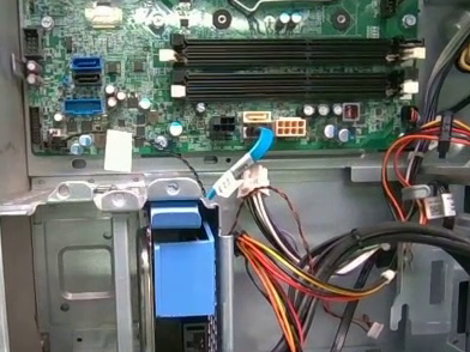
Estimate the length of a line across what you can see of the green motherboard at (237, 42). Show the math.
True span ≈ 23.1 cm
Edge pixels: (23, 42), (405, 42)
Span in the image = 405 - 23 = 382 px
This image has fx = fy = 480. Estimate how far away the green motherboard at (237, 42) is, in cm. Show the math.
Distance = focal length × true span / span in the image = 480 × 23.1 / 382 = 29.0 cm
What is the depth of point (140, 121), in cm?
29.5
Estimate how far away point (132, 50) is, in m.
0.29
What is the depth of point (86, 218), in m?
0.32
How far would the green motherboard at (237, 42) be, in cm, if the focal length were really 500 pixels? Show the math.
Distance = focal length × true span / span in the image = 500 × 23.1 / 382 = 30.2 cm
